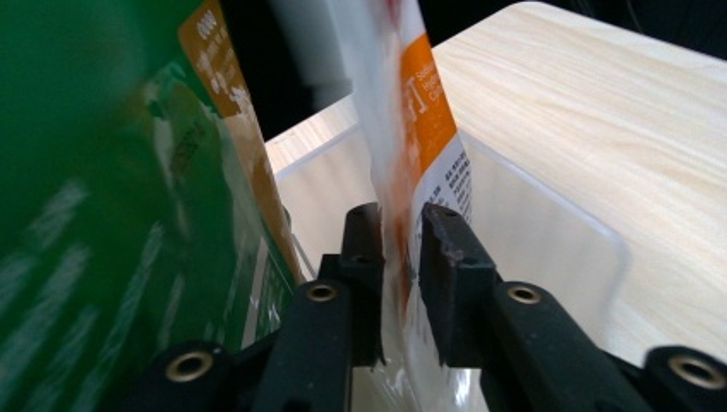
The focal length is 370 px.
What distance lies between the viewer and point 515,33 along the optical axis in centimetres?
36.6

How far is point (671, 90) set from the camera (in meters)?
0.273

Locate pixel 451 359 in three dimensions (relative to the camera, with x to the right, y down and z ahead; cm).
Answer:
(1.8, 3.1, 7.6)

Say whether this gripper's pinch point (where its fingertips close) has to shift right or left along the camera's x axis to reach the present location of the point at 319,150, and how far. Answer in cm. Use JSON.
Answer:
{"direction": "left", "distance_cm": 3.1}

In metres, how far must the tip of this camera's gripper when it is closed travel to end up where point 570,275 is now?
0.150

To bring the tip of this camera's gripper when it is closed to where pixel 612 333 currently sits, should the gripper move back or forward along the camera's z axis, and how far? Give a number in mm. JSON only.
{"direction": "forward", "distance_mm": 75}

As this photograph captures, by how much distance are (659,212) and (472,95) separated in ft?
0.548

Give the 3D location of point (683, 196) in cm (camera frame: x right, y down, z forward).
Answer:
(19.2, -0.6, 22.2)

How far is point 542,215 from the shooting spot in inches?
9.37

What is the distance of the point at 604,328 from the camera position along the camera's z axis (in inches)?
7.46

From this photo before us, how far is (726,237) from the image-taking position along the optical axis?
201 mm

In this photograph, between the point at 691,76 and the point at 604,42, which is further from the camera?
the point at 604,42

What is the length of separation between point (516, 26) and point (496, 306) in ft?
1.270

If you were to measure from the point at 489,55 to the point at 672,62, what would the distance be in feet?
0.463

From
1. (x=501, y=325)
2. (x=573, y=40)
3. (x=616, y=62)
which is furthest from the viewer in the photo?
(x=573, y=40)

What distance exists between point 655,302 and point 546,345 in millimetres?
186

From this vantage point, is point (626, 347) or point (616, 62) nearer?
point (626, 347)

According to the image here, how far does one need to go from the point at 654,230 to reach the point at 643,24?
1.155 m

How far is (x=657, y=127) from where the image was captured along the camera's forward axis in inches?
10.09

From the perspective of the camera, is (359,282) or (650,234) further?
(650,234)

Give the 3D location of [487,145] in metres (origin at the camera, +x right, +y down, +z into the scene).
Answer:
(0.096, -0.047, 0.286)

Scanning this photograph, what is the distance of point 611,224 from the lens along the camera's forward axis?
0.223 m

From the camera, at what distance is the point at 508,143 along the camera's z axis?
0.283 metres

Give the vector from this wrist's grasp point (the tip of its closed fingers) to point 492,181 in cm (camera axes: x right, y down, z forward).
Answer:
(8.4, -2.4, 15.3)

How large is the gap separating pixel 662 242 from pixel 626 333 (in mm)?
61

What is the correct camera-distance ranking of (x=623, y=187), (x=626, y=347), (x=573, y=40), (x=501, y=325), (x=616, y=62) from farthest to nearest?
(x=573, y=40) → (x=616, y=62) → (x=623, y=187) → (x=626, y=347) → (x=501, y=325)

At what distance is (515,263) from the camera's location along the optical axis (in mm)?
222
